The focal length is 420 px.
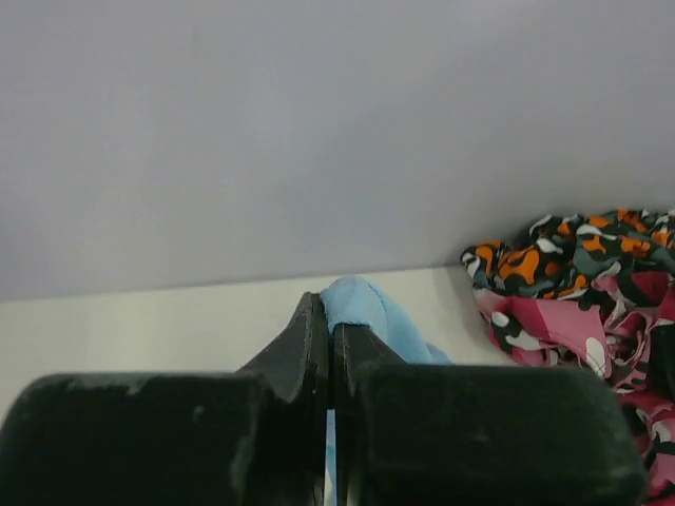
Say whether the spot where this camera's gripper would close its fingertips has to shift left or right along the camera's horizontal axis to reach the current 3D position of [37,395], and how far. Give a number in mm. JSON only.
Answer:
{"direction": "left", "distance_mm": 21}

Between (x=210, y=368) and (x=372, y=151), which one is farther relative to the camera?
(x=210, y=368)

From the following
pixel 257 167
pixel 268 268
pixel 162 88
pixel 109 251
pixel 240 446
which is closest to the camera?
pixel 240 446

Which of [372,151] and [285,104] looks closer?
[285,104]

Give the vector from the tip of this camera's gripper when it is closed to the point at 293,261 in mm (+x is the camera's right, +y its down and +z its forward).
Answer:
(-61, -9, 450)

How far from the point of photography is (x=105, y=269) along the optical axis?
1.751 feet

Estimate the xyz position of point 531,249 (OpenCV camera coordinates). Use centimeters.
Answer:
(27.7, -0.9, 59.2)

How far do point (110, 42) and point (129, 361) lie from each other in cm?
40.6

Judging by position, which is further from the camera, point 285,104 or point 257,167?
point 257,167

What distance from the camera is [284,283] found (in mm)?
659

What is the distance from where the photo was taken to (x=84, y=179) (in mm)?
411

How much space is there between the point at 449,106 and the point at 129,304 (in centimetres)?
50.9

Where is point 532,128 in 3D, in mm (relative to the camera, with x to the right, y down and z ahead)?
(219, -144, 466)

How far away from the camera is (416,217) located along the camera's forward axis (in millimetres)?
565

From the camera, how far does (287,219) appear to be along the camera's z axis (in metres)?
0.518

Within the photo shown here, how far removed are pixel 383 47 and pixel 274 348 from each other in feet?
1.097

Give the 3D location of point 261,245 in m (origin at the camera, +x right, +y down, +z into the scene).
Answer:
(-0.103, -0.014, 0.551)

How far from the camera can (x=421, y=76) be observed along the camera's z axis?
1.264ft

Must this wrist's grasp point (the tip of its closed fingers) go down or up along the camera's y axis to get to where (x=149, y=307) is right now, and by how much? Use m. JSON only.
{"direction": "down", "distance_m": 0.058}

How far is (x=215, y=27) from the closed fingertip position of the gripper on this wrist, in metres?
0.273

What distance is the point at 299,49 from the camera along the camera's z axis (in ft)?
1.127

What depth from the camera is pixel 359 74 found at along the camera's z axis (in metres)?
0.372

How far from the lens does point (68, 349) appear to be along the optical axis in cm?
55.4

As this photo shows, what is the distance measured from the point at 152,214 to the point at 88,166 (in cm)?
8.6

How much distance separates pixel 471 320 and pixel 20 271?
63.8 cm

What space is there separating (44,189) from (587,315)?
645 millimetres

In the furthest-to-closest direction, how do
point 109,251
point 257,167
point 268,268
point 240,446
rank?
point 268,268
point 109,251
point 257,167
point 240,446
